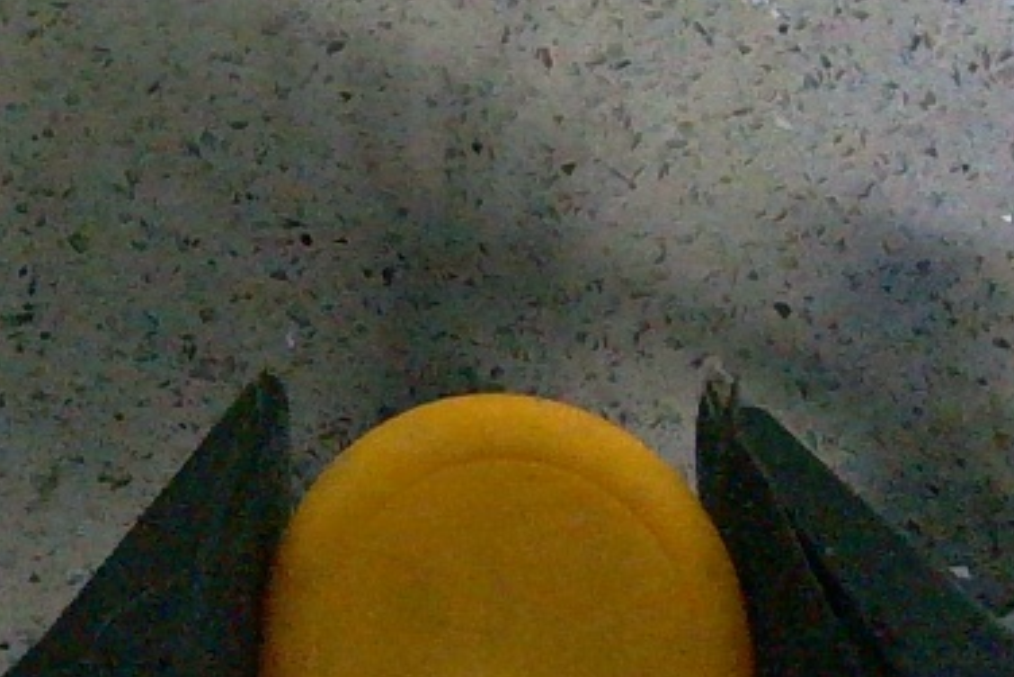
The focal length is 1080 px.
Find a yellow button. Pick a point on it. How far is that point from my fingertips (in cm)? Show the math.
Where the fingertips would meet: pixel (479, 412), depth ≈ 10.2 cm
Yellow button: pixel (508, 635), depth ≈ 7.9 cm
Forward = object depth - fingertip depth = 7.9 - 10.2 = -2.3 cm
Right of the fingertips ≈ 0.0 cm
Down from the fingertips ≈ 1.2 cm
Distance = sqrt(forward^2 + right^2 + down^2) = sqrt((-2.3)^2 + 0.0^2 + 1.2^2) = 2.6 cm
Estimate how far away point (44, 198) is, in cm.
17.2
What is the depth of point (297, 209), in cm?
17.0
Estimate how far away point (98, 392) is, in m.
0.160
